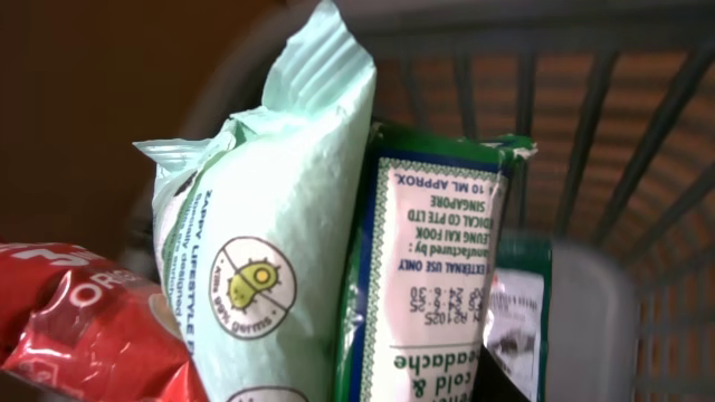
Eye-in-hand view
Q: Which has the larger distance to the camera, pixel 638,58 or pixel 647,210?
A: Pixel 647,210.
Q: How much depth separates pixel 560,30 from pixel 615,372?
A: Around 9.8cm, I think.
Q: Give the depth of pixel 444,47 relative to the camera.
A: Approximately 21.4cm.
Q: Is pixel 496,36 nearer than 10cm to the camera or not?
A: No
